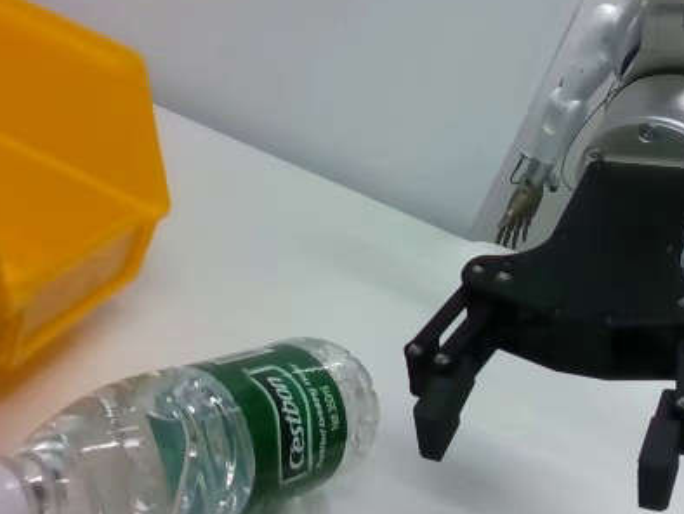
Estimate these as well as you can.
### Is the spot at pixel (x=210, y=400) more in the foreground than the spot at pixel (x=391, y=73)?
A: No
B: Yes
B

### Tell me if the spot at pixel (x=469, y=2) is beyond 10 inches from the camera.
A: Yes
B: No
A

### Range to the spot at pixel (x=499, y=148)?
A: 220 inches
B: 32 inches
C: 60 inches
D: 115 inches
B

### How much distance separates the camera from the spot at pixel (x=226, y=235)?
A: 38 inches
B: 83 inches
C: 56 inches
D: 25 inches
D

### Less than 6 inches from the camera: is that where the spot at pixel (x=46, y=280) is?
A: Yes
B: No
B

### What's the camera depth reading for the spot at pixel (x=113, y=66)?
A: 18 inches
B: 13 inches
A

